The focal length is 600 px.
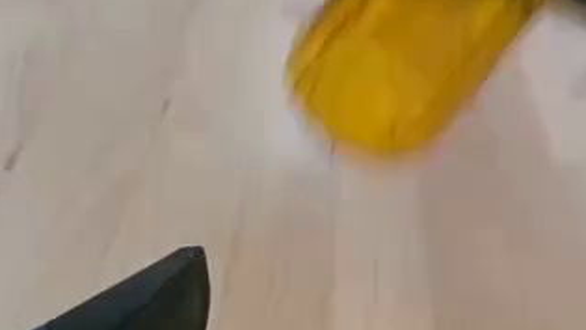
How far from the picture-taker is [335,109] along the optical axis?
0.695ft

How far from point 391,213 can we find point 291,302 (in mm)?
78

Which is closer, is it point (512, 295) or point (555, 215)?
point (512, 295)

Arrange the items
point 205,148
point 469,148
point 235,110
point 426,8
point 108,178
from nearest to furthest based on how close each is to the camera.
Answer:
point 426,8
point 108,178
point 205,148
point 235,110
point 469,148

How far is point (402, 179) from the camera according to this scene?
0.318 meters

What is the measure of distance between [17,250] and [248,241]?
0.290 feet

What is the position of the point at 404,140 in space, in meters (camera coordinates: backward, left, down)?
(-0.212, -0.040, -0.008)

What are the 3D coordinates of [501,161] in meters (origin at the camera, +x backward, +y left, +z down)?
(-0.353, -0.126, -0.002)

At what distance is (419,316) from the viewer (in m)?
0.262

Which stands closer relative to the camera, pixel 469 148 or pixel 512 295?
pixel 512 295

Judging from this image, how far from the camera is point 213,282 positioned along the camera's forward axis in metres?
0.248

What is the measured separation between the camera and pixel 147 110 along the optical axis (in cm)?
30.1

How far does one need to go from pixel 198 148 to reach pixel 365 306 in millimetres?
108

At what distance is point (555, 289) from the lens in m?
0.295

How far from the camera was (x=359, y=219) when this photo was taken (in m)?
0.292

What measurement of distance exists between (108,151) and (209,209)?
0.052 m

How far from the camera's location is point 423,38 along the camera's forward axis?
0.194m

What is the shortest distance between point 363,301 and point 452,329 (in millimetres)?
43

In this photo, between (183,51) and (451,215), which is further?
(183,51)

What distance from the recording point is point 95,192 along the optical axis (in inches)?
10.30

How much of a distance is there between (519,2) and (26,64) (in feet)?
0.746

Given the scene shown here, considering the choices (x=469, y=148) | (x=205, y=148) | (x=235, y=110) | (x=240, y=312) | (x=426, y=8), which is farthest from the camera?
(x=469, y=148)

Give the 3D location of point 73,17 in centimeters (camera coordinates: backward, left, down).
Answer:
(-33.2, 11.4, -7.7)
